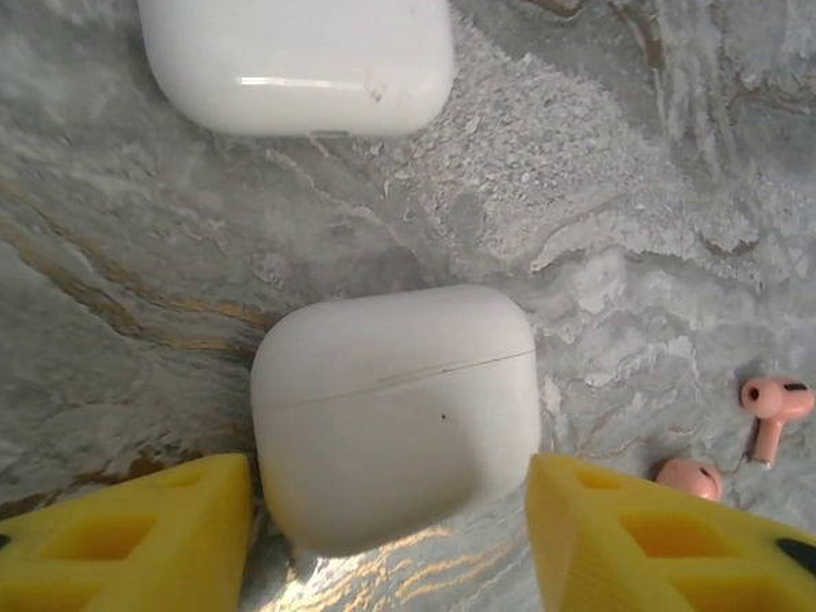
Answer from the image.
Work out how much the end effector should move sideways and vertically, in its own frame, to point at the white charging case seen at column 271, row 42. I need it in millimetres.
19 mm left; 69 mm up
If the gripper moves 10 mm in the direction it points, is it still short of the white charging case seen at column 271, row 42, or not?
yes
